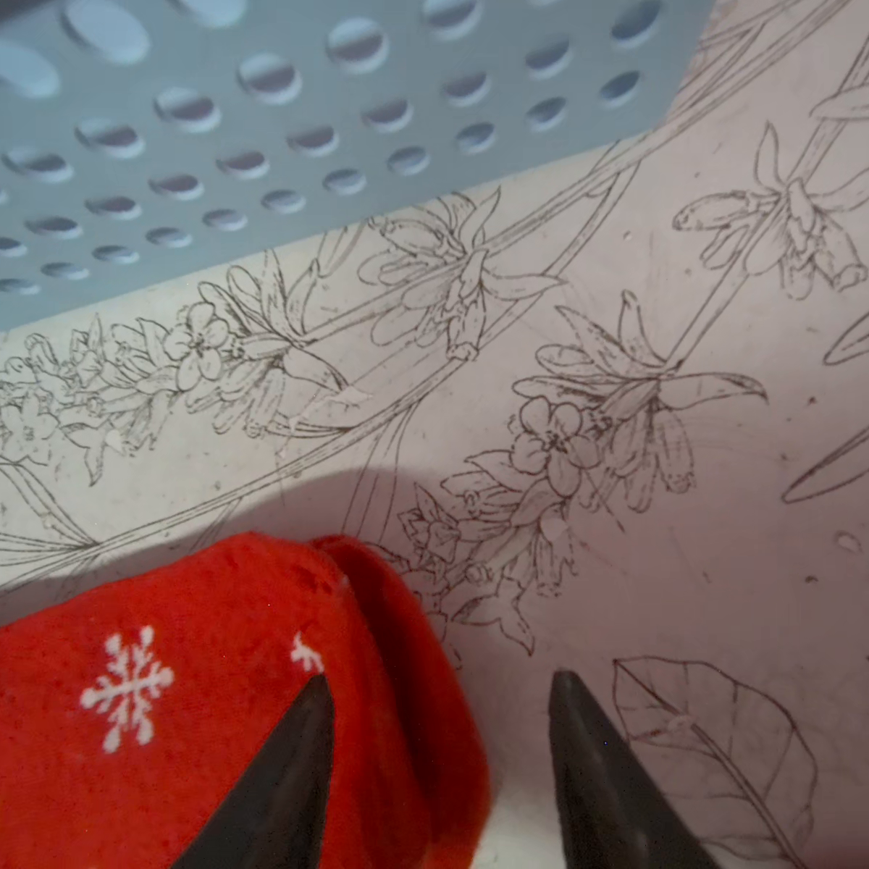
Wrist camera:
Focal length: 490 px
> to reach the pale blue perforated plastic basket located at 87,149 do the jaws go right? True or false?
false
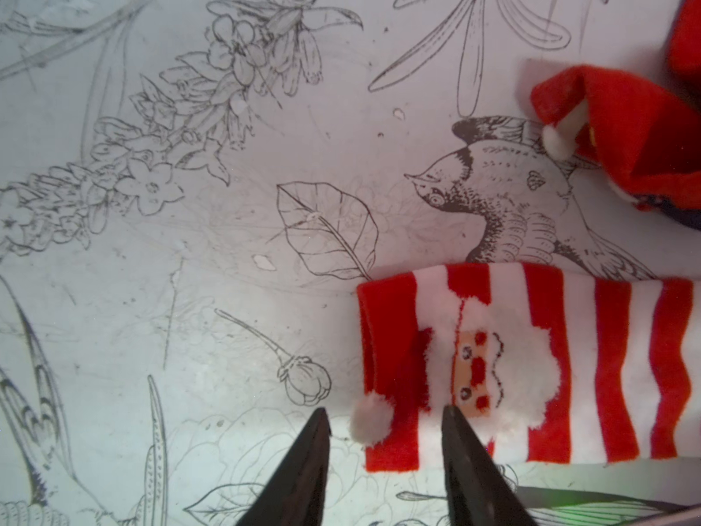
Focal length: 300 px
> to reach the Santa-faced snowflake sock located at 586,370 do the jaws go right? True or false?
true
